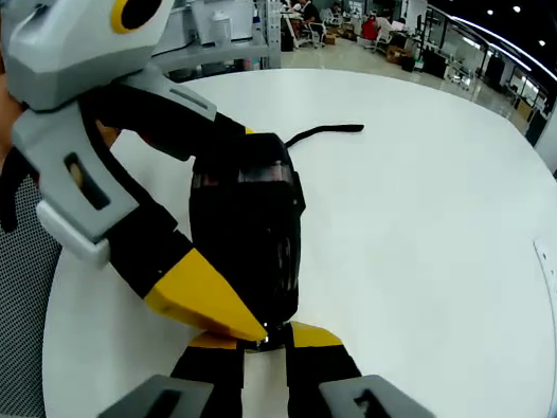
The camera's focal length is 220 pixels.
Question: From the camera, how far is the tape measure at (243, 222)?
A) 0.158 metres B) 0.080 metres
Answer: B

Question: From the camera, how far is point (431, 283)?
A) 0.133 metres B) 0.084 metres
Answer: A

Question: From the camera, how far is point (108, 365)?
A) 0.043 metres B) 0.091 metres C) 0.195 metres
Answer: B

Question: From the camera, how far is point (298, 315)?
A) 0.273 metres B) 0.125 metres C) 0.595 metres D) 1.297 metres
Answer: B

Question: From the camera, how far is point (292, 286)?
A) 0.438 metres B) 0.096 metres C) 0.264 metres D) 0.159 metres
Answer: B

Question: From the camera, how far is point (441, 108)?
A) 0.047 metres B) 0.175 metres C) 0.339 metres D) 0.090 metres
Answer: C

